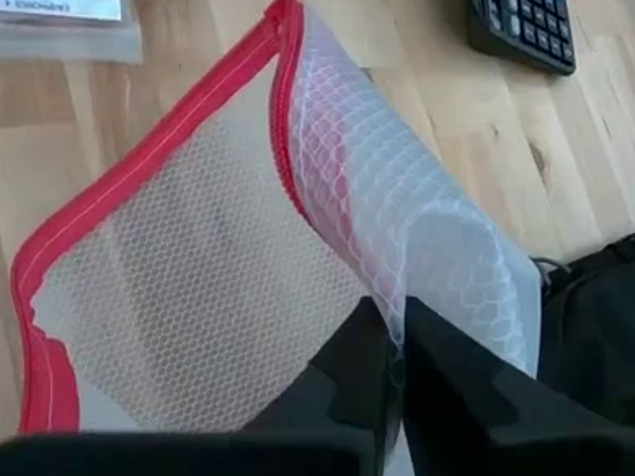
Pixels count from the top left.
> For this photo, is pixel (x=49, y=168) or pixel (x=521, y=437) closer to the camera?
Pixel (x=521, y=437).
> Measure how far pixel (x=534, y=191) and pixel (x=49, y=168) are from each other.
~32.3 cm.
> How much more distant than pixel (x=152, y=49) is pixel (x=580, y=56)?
~15.7 cm.
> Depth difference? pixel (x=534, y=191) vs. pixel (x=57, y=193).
~13.0 cm.
